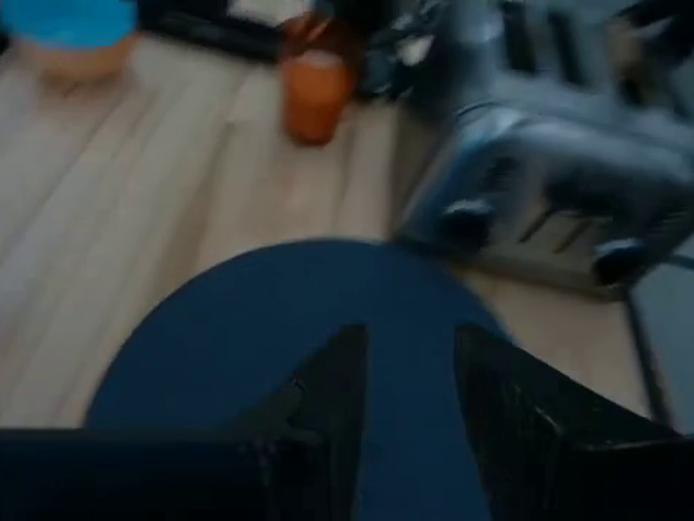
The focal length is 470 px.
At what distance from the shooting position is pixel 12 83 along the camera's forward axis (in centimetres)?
51.3

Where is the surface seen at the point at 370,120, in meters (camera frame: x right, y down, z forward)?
(0.031, -0.177, 0.597)

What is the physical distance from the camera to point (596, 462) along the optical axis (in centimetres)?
5.1

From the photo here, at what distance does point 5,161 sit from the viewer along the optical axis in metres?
0.455

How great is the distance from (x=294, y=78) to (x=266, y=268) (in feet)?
0.660

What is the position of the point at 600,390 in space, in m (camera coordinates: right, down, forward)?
(0.249, 0.127, 0.440)

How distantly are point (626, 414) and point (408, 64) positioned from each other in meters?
0.599

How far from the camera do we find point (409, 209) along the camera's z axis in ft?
1.459

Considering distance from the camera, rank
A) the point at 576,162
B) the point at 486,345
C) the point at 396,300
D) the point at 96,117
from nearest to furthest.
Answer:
1. the point at 486,345
2. the point at 576,162
3. the point at 396,300
4. the point at 96,117

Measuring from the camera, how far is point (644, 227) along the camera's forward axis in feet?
1.338

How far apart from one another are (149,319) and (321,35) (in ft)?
1.103

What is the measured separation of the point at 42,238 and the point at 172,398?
18.8cm

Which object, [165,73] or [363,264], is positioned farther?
[165,73]

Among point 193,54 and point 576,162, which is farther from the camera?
point 193,54

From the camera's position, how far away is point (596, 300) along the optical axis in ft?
1.658

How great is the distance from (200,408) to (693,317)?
1964 millimetres

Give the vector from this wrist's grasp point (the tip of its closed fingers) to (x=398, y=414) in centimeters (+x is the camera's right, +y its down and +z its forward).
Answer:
(2.6, 10.8, 27.7)

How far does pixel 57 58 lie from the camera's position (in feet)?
1.611

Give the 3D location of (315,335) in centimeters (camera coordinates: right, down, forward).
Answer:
(-2.6, 6.5, 41.2)

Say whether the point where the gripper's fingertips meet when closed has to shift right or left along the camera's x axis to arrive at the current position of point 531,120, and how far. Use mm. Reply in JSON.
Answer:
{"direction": "right", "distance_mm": 126}

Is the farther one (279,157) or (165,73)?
(165,73)

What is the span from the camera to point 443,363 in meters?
0.419

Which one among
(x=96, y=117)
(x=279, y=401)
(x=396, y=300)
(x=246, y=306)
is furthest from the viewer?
(x=96, y=117)

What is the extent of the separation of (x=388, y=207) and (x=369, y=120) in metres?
0.145

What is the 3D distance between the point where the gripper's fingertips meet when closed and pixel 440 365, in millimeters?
325

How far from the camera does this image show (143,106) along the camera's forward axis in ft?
1.747

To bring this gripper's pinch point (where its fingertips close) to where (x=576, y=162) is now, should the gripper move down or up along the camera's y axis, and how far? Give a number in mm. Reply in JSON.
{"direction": "up", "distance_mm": 98}
